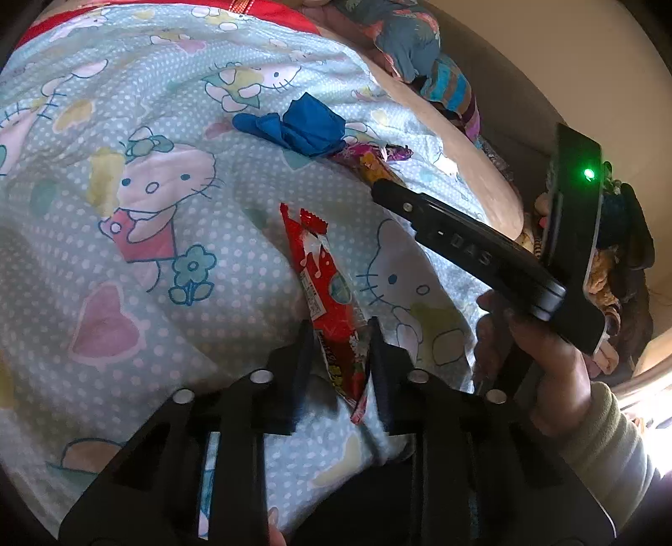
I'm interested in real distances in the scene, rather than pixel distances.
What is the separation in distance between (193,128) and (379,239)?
0.157 m

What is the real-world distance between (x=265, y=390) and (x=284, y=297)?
5.2 centimetres

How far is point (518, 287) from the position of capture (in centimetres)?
9.3

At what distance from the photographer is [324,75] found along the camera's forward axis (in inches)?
10.81

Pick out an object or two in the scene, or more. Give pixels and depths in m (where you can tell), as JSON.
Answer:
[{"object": "bed", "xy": [126, 260]}, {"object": "red wrapper", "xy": [332, 302], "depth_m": 0.116}]

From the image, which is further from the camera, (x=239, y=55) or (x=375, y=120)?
(x=375, y=120)

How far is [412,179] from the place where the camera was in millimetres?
291

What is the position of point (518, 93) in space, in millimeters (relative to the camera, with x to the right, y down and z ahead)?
(1109, -1061, 1005)

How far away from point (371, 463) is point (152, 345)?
0.133 meters

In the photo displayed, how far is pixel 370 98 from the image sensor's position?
328 millimetres

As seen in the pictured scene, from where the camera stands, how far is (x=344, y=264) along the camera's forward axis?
160 millimetres

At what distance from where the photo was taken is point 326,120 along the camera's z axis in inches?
6.39

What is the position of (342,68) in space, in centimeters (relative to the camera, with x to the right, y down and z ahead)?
(1.0, -34.5, 35.2)

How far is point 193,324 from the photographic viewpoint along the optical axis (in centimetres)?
9.1

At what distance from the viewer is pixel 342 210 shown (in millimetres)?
171

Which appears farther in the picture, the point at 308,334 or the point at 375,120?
the point at 375,120

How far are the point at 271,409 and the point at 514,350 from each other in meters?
0.143

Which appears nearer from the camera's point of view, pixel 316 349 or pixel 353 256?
pixel 316 349
